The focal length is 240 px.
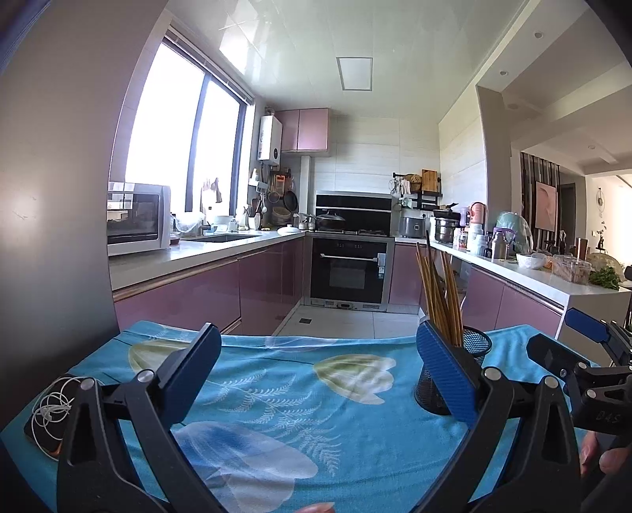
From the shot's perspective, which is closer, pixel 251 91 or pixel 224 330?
pixel 224 330

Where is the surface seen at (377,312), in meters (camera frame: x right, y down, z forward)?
(0.626, 0.610, 2.479)

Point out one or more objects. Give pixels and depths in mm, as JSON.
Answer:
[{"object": "chopsticks", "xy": [439, 296], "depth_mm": 312}, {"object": "cloth", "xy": [277, 395], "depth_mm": 281}, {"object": "holder", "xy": [431, 392], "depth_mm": 248}]

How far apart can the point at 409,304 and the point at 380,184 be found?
1463 mm

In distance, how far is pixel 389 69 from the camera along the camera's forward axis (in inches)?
62.52

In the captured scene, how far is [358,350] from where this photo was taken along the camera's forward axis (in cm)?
40.0

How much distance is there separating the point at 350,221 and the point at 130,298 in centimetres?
250.1

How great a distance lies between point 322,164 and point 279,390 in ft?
9.696

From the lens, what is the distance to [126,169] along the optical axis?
35.61 inches

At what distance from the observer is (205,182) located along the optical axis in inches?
55.94

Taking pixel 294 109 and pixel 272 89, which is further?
pixel 294 109

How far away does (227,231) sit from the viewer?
200.3 centimetres

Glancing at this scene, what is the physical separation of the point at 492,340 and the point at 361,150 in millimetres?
2846

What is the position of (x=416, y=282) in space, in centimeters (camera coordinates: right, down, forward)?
(101.5, 28.6, 237.5)

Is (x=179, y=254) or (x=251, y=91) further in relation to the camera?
(x=251, y=91)

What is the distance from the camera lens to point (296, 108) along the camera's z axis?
2600mm

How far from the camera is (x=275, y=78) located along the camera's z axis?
189.5 cm

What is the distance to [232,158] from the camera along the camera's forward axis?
227.2cm
